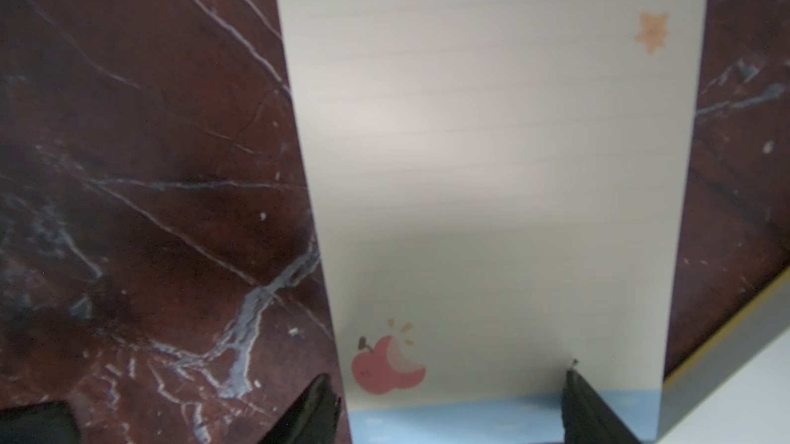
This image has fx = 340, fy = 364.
**What horizontal-and-vertical displacement aligns the gripper with the pale top page near (494,116)?
(A) 1 centimetre to the right / 7 centimetres down
(B) 1 centimetre to the right / 7 centimetres up**
(B) 1 centimetre to the right / 7 centimetres up

**What's the camera's distance to the pale top page near (494,116)?
(A) 15 centimetres
(B) 8 centimetres
(C) 4 centimetres**
(B) 8 centimetres

